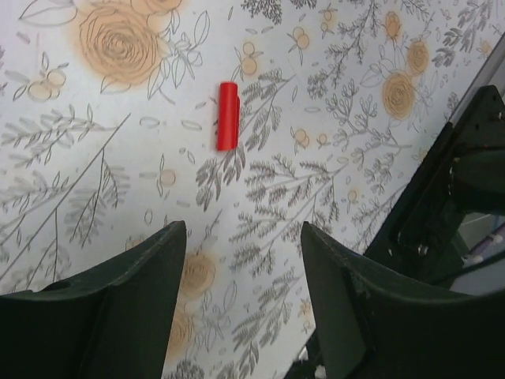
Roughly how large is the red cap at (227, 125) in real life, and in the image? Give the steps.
Physical span ≈ 4.1 cm
Opposite edges: (227, 150), (229, 82)
Span in pixels = √((229 - 227)² + (150 - 82)²) = 68 px
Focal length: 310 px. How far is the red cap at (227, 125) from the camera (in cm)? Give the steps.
Distance from the camera = focal length · physical span / span in pixels = 310 · 4.1 / 68 = 18.7 cm
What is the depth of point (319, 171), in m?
0.233
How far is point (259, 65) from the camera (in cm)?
20.3
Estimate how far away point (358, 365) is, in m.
0.073
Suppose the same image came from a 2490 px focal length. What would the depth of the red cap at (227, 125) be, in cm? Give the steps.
Distance from the camera = focal length · physical span / span in pixels = 2490 · 4.1 / 68 = 150.1 cm
